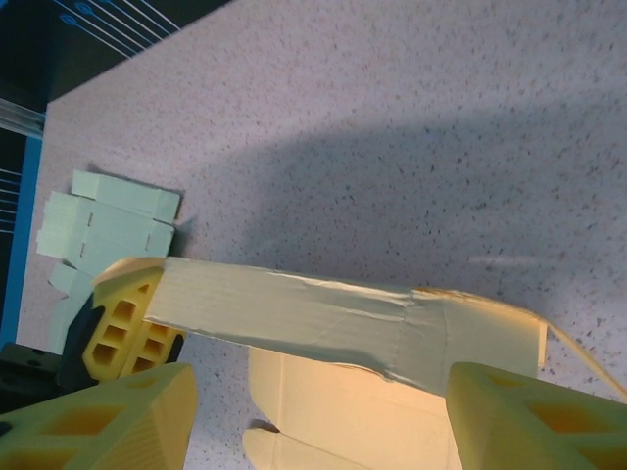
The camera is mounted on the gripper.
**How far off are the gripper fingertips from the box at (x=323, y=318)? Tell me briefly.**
roughly 6.9 centimeters

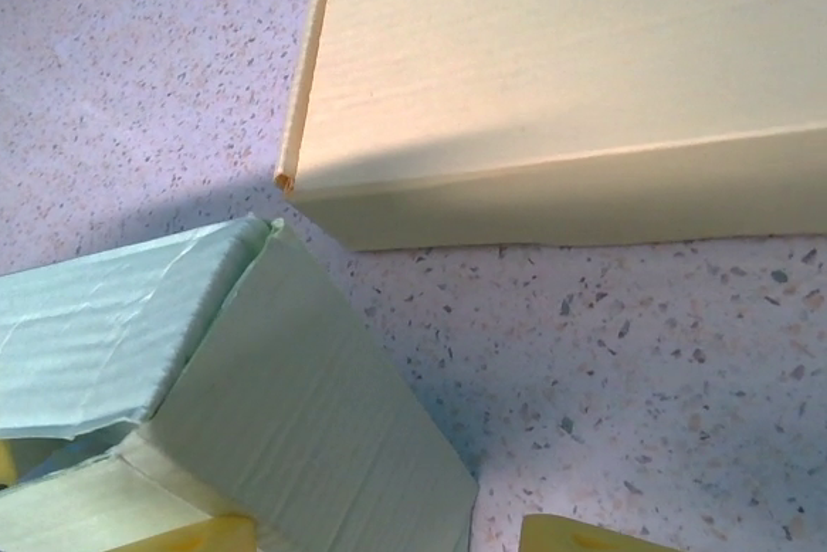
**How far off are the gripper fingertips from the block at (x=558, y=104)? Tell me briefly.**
roughly 9.6 centimeters

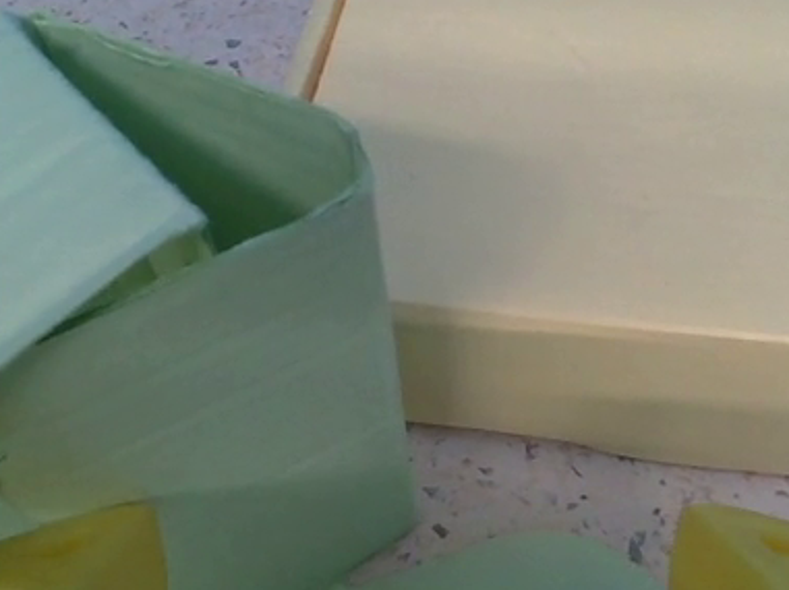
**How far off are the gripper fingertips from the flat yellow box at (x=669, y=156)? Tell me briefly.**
roughly 8.4 centimeters

